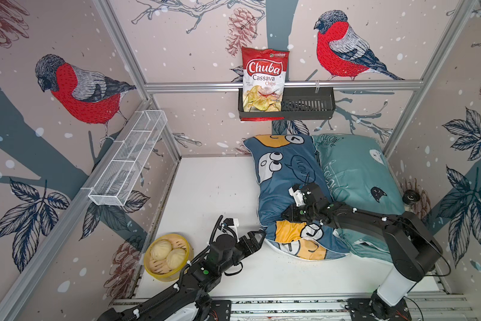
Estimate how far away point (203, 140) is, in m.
1.207
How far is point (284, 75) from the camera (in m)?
0.866
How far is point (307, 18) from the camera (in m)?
0.795
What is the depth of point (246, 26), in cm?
81.4
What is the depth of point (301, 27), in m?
0.819
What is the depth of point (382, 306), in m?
0.650
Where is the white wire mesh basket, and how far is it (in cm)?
(129, 153), 81.3 cm
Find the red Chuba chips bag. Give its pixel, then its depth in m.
(265, 70), 0.844 m
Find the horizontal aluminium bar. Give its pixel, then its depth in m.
(147, 84), 0.943 m
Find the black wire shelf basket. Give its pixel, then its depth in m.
(299, 103), 1.084 m
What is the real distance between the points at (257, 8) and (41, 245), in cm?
94.6
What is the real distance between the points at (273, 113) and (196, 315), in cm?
75.1
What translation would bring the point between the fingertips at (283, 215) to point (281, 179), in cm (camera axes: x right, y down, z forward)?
-0.3, -14.6, 4.2
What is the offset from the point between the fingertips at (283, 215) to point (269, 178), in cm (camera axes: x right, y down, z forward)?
-5.4, -15.1, 5.8
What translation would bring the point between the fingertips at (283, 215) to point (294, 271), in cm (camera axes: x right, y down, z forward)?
3.9, 20.3, -6.0
